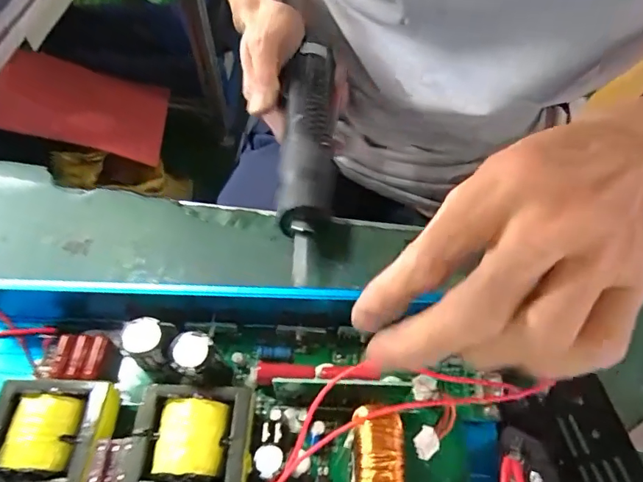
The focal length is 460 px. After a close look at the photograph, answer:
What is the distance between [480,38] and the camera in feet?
1.069

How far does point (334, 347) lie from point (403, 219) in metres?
0.275

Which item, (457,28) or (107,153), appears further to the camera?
(107,153)

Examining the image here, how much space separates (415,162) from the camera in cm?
41.8

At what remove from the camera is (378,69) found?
1.280ft

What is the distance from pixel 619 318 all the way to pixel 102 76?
1.182 m

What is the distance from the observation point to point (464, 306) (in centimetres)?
14.9

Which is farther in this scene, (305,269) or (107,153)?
(107,153)

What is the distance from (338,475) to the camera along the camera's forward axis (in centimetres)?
20.5

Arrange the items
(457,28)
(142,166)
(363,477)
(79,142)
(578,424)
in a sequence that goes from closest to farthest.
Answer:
(363,477) < (578,424) < (457,28) < (79,142) < (142,166)

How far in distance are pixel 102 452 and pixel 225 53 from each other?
1.205 m

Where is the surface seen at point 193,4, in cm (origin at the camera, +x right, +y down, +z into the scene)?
(-25.3, -46.7, 90.7)

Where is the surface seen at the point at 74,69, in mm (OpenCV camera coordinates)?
(-545, -379, 1017)

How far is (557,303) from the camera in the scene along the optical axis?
0.464 ft

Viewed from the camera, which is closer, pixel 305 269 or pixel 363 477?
pixel 363 477

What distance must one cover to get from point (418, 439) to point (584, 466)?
83mm

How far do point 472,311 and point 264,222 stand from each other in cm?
18.1

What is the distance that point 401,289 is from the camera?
0.180 metres

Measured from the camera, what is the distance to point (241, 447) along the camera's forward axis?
18.3 centimetres

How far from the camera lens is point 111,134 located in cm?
109.0

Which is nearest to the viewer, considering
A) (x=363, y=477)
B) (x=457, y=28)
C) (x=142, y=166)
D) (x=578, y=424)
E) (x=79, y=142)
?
(x=363, y=477)

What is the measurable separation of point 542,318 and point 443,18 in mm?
269

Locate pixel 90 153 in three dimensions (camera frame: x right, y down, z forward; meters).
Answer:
(-0.519, -0.198, 1.037)
